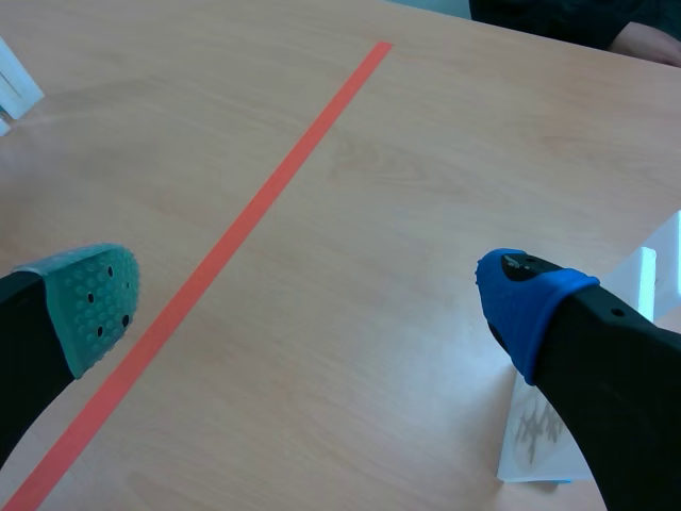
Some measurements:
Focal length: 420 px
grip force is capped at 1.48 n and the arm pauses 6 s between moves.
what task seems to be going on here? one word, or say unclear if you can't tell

unclear

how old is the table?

can't tell from the photo

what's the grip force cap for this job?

1.48 n

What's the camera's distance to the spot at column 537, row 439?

Estimated at 22.1 centimetres.

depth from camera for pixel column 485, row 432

29.2 centimetres or so.

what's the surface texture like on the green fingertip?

bumpy, with small holes

